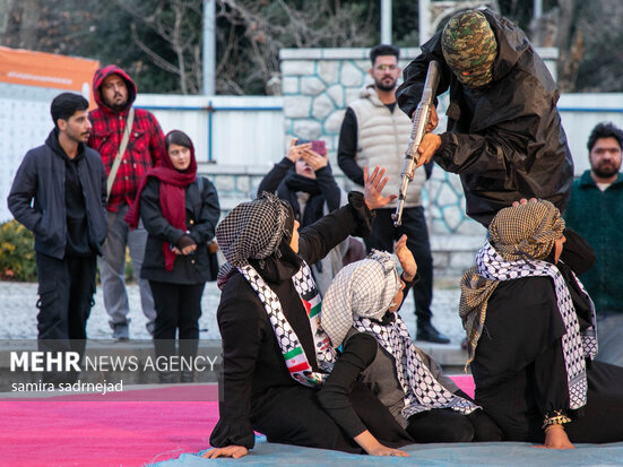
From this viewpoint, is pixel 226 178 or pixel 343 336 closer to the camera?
pixel 343 336

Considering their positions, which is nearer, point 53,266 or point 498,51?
point 498,51

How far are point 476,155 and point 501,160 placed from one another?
4.2 inches

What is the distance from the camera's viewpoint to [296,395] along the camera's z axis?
8.02 m

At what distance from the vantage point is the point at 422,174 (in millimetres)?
16151

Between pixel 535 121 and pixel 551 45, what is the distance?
29062 mm

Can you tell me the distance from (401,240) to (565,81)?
3167cm

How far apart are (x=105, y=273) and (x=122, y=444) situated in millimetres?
7024

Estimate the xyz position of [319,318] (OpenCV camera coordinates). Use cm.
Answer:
(3, 34, 820)

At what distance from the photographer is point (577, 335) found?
8080 mm

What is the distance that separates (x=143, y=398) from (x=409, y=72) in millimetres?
2715

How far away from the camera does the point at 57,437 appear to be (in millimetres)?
8608

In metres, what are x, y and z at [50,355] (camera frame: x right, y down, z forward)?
(-1.68, 0.78, 12.97)

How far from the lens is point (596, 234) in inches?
498

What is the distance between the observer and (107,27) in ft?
140

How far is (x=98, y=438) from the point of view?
8.56 meters

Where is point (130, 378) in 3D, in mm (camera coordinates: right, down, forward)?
(-1257, 1006, 14047)

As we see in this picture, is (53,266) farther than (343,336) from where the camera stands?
Yes

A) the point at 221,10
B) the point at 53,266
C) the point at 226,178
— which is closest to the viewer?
the point at 53,266

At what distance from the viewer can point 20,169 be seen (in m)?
13.2

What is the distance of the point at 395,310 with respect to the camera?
27.6 feet

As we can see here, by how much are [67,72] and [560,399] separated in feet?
54.1

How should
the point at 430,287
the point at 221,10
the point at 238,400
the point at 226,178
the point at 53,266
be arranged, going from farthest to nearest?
1. the point at 221,10
2. the point at 226,178
3. the point at 430,287
4. the point at 53,266
5. the point at 238,400
